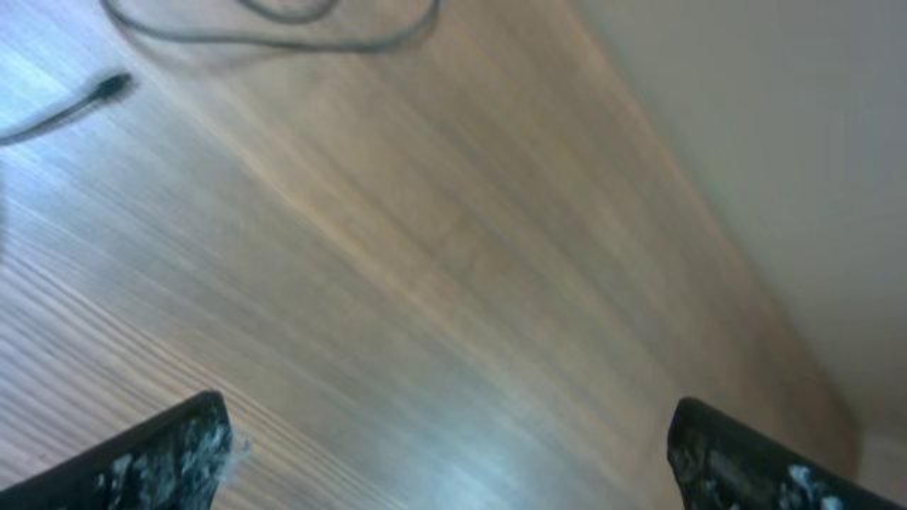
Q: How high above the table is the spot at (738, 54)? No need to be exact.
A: Roughly 11 cm
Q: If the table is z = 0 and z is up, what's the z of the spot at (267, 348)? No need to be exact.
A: Roughly 0 cm
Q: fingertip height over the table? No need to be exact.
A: Roughly 27 cm
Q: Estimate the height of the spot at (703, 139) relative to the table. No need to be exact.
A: Roughly 3 cm
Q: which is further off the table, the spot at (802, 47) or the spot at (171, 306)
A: The spot at (802, 47)
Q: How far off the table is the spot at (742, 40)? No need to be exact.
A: Roughly 12 cm
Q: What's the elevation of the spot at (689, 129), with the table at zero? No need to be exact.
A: Roughly 2 cm
